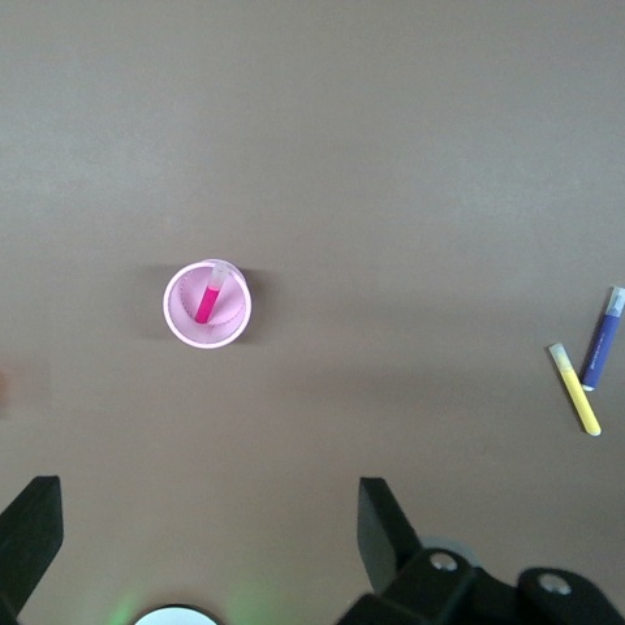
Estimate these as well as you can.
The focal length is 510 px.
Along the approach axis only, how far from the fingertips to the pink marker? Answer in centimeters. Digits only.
35
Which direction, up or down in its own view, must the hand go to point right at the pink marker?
up
